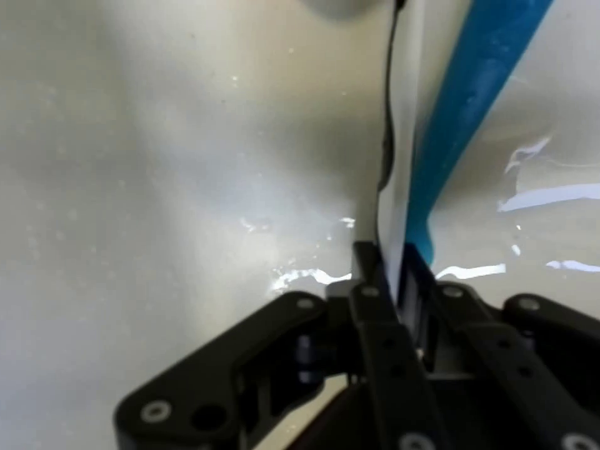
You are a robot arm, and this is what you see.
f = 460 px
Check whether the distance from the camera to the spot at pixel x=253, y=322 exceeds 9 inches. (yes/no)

no

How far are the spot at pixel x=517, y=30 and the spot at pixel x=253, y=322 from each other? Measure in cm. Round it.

roughly 12 centimetres

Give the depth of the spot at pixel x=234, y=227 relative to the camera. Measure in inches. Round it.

roughly 7 inches

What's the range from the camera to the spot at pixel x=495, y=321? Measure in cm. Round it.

roughly 11 centimetres

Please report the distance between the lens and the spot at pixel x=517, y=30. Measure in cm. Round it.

roughly 15 centimetres

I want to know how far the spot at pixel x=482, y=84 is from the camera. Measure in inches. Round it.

roughly 6 inches

